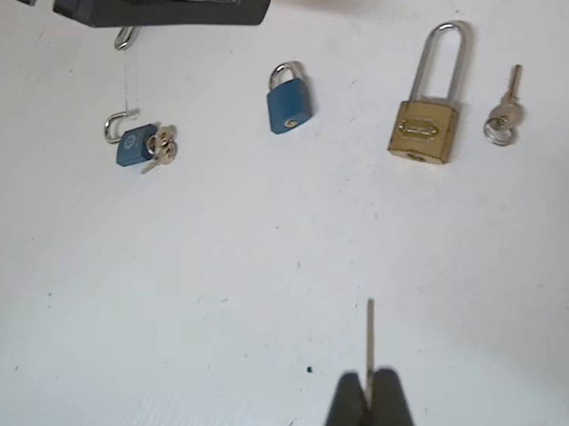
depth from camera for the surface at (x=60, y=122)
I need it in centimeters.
45.3 centimeters
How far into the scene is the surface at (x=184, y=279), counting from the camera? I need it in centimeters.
32.3 centimeters
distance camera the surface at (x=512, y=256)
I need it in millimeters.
214 millimeters
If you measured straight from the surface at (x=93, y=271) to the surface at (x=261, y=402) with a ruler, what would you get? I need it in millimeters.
159 millimeters
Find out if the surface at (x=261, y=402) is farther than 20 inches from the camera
no
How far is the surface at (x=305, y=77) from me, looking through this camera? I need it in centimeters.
30.9 centimeters
